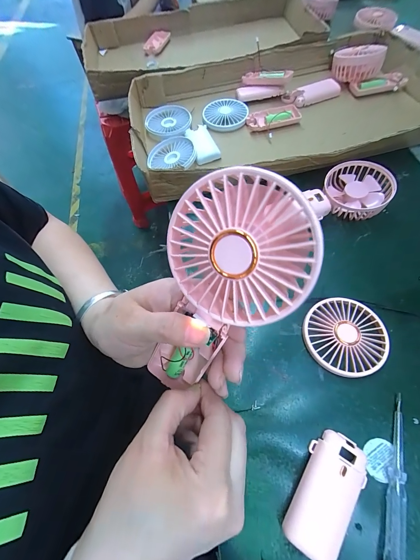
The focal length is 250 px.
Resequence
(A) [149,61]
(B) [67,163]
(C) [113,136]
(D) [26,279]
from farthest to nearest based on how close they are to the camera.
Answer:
(B) [67,163] > (C) [113,136] > (A) [149,61] > (D) [26,279]

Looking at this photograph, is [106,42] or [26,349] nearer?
[26,349]

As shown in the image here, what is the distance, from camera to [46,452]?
172mm

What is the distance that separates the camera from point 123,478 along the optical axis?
0.490 ft

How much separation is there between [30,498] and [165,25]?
2.899ft

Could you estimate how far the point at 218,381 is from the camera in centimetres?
17.0

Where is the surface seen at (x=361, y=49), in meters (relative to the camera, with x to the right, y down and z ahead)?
(0.284, -0.431, 0.473)

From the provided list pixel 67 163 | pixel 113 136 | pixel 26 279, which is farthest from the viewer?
pixel 67 163

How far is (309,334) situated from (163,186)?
0.291 m

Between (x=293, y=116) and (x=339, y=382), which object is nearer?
(x=339, y=382)

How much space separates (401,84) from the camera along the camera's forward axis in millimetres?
479

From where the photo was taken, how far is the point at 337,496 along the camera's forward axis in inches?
8.46

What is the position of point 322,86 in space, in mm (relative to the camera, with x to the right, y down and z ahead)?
(219, -379, 494)

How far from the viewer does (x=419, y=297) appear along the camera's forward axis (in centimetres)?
30.7

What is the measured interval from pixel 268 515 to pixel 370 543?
8.4cm

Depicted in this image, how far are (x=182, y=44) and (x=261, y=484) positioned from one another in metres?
0.915

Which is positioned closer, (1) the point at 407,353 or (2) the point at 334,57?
(1) the point at 407,353

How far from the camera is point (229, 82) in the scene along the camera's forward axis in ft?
1.692

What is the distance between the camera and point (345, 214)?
1.184 ft

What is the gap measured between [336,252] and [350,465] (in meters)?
0.244

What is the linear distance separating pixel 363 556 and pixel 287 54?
2.458ft

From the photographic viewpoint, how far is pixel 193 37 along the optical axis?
659 millimetres

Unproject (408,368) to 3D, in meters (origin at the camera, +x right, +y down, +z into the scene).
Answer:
(0.212, 0.095, 0.271)
